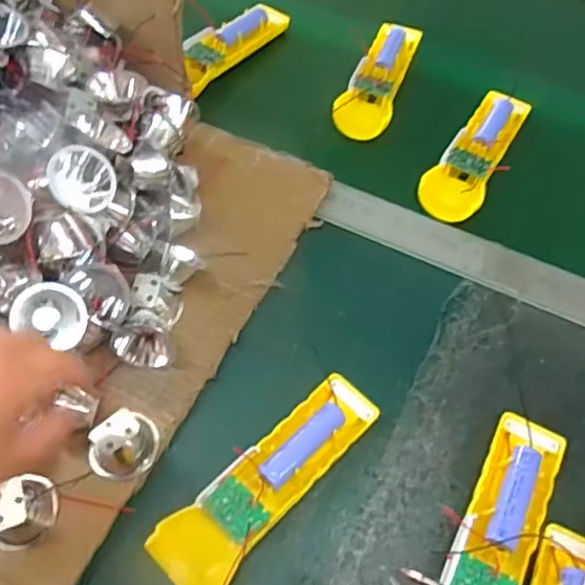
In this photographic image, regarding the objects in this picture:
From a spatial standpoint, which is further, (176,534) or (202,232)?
(202,232)

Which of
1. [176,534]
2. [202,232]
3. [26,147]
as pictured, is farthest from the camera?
[202,232]

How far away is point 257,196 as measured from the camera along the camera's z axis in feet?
1.655

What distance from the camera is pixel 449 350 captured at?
0.442 metres

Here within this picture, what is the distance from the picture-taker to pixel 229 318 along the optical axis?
444mm

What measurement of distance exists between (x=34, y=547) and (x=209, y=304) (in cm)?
19.3

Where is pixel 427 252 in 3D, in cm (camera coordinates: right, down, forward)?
(10.9, -3.3, 48.5)

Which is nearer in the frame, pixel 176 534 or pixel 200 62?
pixel 176 534

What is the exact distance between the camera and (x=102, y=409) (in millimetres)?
402

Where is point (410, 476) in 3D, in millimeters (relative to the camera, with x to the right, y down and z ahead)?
(77, 121, 394)

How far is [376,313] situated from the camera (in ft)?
1.506

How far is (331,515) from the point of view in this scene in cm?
38.1

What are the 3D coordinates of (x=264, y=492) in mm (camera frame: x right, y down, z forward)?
(-17, 121, 363)

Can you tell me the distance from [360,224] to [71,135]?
23.0cm

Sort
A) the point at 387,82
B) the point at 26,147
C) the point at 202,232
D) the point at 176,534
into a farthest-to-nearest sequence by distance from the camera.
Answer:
the point at 387,82 → the point at 202,232 → the point at 26,147 → the point at 176,534

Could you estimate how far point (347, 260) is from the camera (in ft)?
1.575

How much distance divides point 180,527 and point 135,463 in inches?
2.15

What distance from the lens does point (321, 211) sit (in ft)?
1.633

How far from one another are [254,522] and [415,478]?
0.365ft

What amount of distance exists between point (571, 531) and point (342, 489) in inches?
5.64

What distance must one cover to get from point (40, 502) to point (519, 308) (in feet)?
1.187

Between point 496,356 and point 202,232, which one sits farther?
point 202,232

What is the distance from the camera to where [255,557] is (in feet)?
1.211
